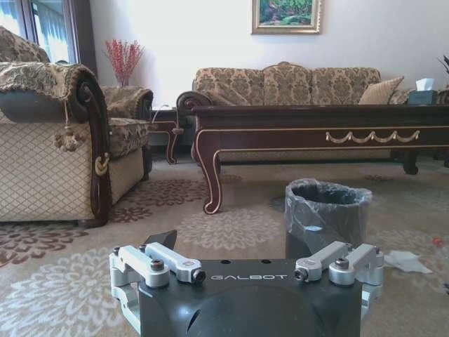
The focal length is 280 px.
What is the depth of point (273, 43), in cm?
316.3
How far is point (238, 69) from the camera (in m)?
2.974
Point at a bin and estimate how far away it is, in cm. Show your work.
Location: (328, 214)
Opposite edges: (285, 218), (365, 218)
Span in the image = 365 - 285 = 80 px
Actual span ~ 20.4 cm
Depth = focal length * actual span / span in the image = 280 * 20.4 / 80 = 71.4 cm
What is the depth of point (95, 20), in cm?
303.8
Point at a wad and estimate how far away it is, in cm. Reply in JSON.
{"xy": [407, 260], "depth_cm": 87.9}
